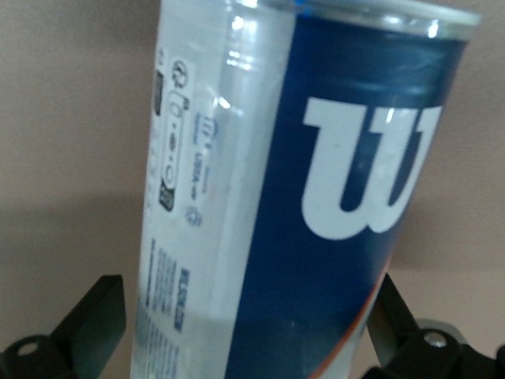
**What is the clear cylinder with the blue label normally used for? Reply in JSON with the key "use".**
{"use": "holding tennis balls"}

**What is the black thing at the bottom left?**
a gripper finger

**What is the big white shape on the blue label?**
It is a letter W.

**Determine how far the end effector tips are from the tube seen at (245, 322).**
0.063 m

